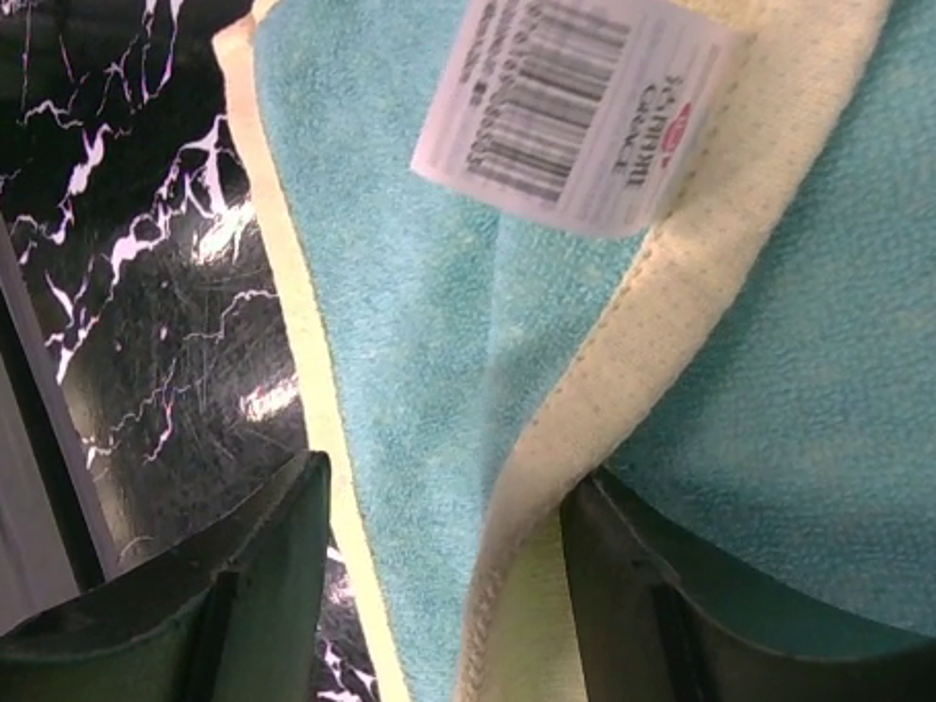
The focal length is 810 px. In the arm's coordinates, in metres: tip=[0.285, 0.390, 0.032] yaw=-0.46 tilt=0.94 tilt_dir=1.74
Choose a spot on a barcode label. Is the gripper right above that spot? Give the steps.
Barcode label: at (564, 116)
Going straight down, the gripper lands at: (488, 455)
Error right in the image ≈ 0.034 m
Error up in the image ≈ 0.059 m
Image right, in the arm's axes = (cos(yaw), sin(yaw)) = (cos(-0.46), sin(-0.46)) = (0.896, -0.444)
Image up, in the arm's axes = (-sin(yaw), cos(yaw)) = (0.444, 0.896)
Move = error right × image right + error up × image up = 0.034 × (0.896, -0.444) + 0.059 × (0.444, 0.896) = (0.057, 0.038) m
Goal = tip + move = (0.285, 0.390) + (0.057, 0.038) = (0.342, 0.428) m
Distance to move = √(0.057² + 0.038²) = 0.069 m
Lined up (within 0.02 m)? 0.069 ≥ 0.02, so no
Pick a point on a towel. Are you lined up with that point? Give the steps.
Towel: at (488, 353)
Going straight down, the gripper lands at: (488, 455)
Error right in the image ≈ 0.000 m
Error up in the image ≈ 0.020 m
Image right, in the arm's axes = (cos(yaw), sin(yaw)) = (cos(-0.46), sin(-0.46)) = (0.896, -0.444)
Image up, in the arm's axes = (-sin(yaw), cos(yaw)) = (0.444, 0.896)
Move = error right × image right + error up × image up = 0.000 × (0.896, -0.444) + 0.020 × (0.444, 0.896) = (0.009, 0.018) m
Goal = tip + move = (0.285, 0.390) + (0.009, 0.018) = (0.294, 0.408) m
Distance to move = √(0.009² + 0.018²) = 0.02012 m
Lined up (within 0.02 m)? 0.02012 ≥ 0.02, so no
